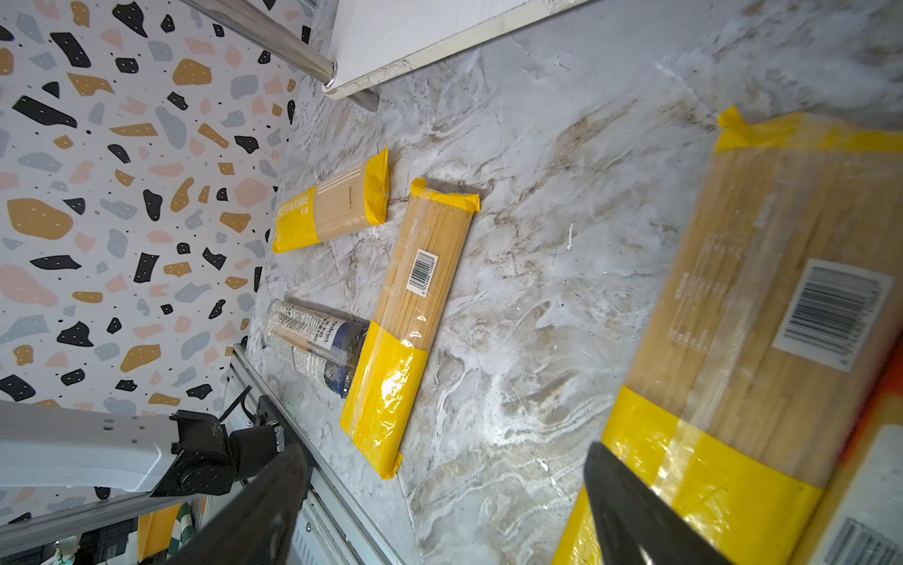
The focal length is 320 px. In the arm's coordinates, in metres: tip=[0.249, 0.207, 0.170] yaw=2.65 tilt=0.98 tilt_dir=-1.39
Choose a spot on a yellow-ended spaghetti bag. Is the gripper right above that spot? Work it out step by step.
Yellow-ended spaghetti bag: pixel (343, 205)
Spot straight below the gripper: (602, 406)
Offset right in the image ≈ -0.278 m
Offset up in the image ≈ 0.212 m
Image right, in the arm's axes = (cos(yaw), sin(yaw)) = (cos(2.65), sin(2.65)) = (-0.882, 0.472)
Image up, in the arm's axes = (-sin(yaw), cos(yaw)) = (-0.472, -0.882)
Move = offset right × image right + offset up × image up = -0.278 × (-0.882, 0.472) + 0.212 × (-0.472, -0.882) = (0.145, -0.318) m
Target = tip + move = (0.249, 0.207) + (0.145, -0.318) = (0.394, -0.111) m
Distance to move = √(0.145² + (-0.318)²) = 0.349 m
Lined up (within 0.02 m)? 0.349 ≥ 0.02, so no
